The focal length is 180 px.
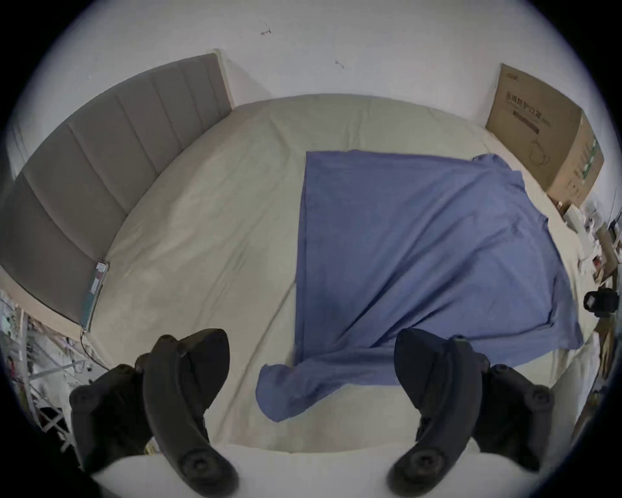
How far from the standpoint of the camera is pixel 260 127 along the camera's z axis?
475 millimetres

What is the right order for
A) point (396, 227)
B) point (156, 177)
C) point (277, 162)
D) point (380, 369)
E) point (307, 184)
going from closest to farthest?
point (380, 369) → point (396, 227) → point (307, 184) → point (277, 162) → point (156, 177)

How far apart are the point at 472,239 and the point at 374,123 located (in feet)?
1.42

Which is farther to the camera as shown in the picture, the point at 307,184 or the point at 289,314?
the point at 307,184

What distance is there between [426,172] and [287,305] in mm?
333

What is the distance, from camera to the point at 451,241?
20.4 centimetres

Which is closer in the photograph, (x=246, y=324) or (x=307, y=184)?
(x=246, y=324)

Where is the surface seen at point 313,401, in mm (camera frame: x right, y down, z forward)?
(2, 141, 135)

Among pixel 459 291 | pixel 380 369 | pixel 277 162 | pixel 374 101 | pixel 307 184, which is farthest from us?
pixel 374 101

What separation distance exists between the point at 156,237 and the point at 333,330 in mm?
341

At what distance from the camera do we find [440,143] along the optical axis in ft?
1.24

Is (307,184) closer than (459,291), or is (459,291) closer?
(459,291)

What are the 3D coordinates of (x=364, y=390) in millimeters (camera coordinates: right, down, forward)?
(51, 137, 140)

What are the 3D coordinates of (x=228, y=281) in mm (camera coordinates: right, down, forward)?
(-101, 39, 209)

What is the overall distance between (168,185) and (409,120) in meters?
0.76

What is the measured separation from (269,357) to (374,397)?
0.372 ft

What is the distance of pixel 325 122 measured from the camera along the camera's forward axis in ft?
1.48

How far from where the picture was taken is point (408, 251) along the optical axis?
0.670ft

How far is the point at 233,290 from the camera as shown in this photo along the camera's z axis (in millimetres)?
203

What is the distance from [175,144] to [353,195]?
632 mm

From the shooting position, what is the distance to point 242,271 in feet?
0.71

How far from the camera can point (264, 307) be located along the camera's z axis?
0.624 ft

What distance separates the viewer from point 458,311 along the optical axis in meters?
0.15
